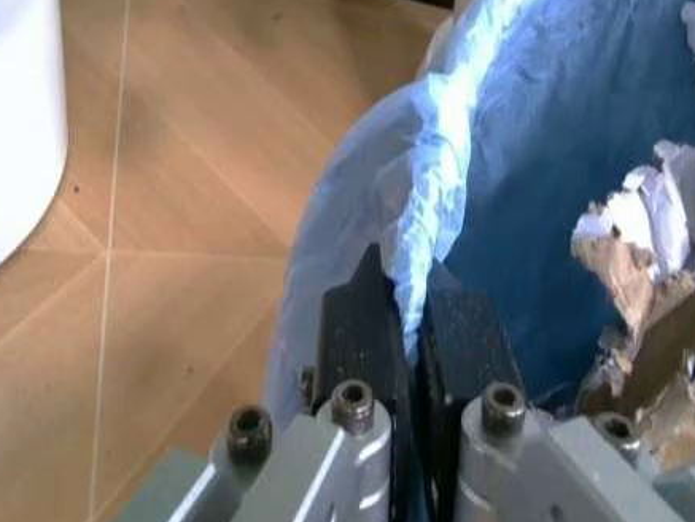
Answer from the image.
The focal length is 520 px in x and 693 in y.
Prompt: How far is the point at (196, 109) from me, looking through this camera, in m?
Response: approximately 0.634 m

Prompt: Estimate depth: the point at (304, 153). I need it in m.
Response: approximately 0.658 m

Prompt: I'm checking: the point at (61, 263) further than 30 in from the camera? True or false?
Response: false

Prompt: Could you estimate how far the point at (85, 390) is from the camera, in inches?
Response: approximately 17.3 in

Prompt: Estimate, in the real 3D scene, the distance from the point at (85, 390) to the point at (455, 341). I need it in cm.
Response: approximately 42.1 cm

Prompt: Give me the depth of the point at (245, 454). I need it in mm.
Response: approximately 90 mm

